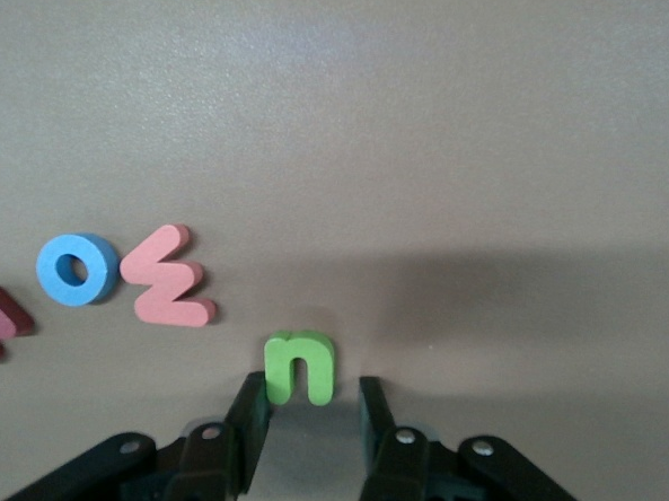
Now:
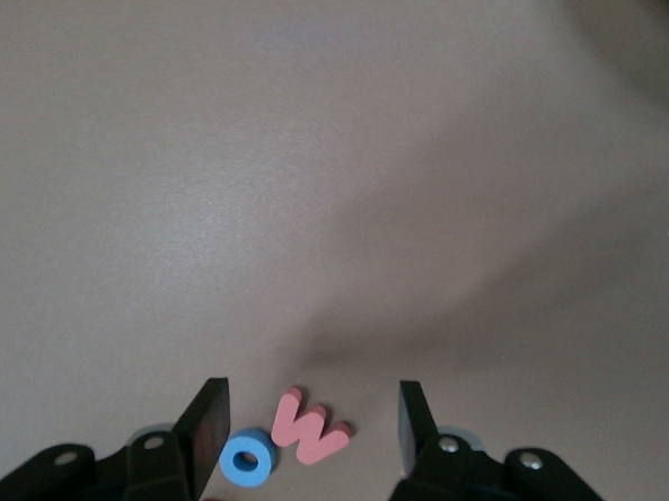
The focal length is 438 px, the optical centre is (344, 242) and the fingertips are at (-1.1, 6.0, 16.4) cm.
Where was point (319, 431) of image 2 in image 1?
[180, 292]
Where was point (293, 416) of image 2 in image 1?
[161, 256]
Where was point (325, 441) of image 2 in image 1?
[178, 307]
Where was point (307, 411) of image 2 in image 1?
[181, 261]
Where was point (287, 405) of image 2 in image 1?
[163, 239]
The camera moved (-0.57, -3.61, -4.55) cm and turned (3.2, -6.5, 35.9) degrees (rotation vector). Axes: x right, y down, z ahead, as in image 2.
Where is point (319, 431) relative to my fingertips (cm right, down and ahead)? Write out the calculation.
Match in image 1: (180, 292)
Lens distortion: small
Corrected for the turn = (180, 292) rotated by (-3.2, 6.5, -35.9) degrees = (296, 384)
Disparity in y = 384 - 431 = -47 px
Pixels from centre = 384 - 242 = 142 px
Depth = (focal length · move down - pixels from centre · move ahead) / disparity = (438 · (-3.61) - 142 · (-4.55)) / (-47) = (-1581.18 - (-646.1)) / (-47) = -935.08 / (-47) = 19.9 cm
Right of the camera = (x - centre x) · depth / focal length = (319 - 344) · 19.9 / 438 = -1.1 cm
Down from the camera = (y - centre y) · depth / focal length = (431 - 242) · 19.9 / 438 = 8.6 cm
From the fingertips = (right, down, depth) - fingertips = (-1.1, 8.6, 19.9) - (-1.1, 6.0, 16.4) = (0.0, 2.6, 3.5) cm
Would closing now pinch that exact spot? no
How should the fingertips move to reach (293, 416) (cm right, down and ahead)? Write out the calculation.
Match in image 1: (161, 256)
Lens distortion: small
Corrected for the turn = (161, 256) rotated by (-3.2, 6.5, -35.9) degrees = (261, 365)
Disparity in y = 365 - 416 = -51 px
Pixels from centre = 365 - 242 = 123 px
Depth = (focal length · move down - pixels from centre · move ahead) / disparity = (438 · (-3.61) - 123 · (-4.55)) / (-51) = (-1581.18 - (-559.65)) / (-51) = -1021.53 / (-51) = 20.0 cm
Right of the camera = (x - centre x) · depth / focal length = (293 - 344) · 20.0 / 438 = -2.3 cm
Down from the camera = (y - centre y) · depth / focal length = (416 - 242) · 20.0 / 438 = 7.9 cm
From the fingertips = (right, down, depth) - fingertips = (-2.3, 7.9, 20.0) - (-1.1, 6.0, 16.4) = (-1.2, 1.9, 3.6) cm
Would closing now pinch that exact spot? no
